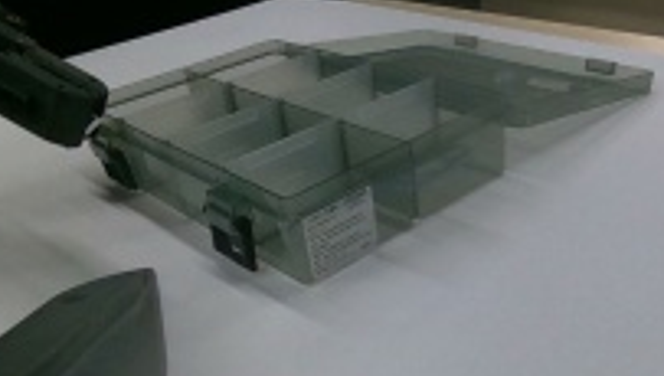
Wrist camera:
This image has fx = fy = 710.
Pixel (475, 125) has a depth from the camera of 317 mm.
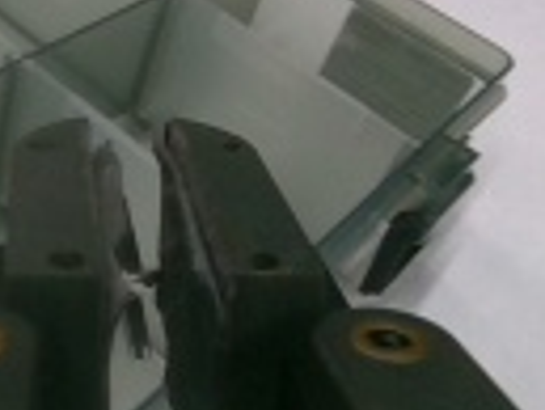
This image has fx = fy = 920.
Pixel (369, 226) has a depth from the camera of 176 mm.
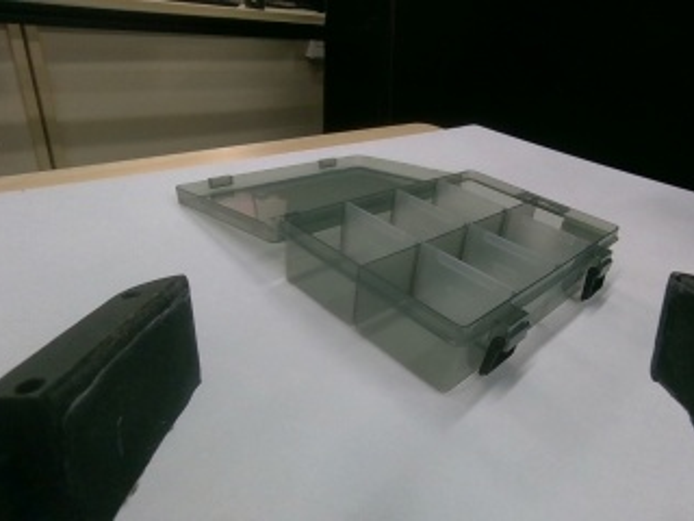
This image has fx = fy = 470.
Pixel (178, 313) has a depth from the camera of 81 mm.
